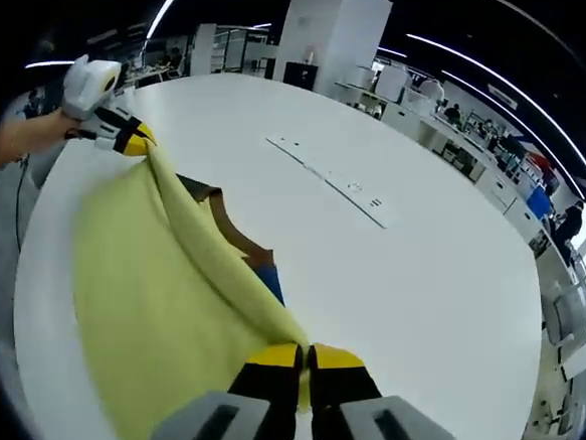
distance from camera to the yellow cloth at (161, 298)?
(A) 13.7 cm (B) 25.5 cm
A
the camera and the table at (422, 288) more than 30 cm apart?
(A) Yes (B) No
B
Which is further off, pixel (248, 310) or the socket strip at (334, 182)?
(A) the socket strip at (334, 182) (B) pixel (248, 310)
A
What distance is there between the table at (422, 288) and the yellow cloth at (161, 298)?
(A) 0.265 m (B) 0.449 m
A
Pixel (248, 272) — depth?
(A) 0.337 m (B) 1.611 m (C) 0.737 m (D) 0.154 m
D
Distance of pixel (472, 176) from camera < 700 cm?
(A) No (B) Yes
B
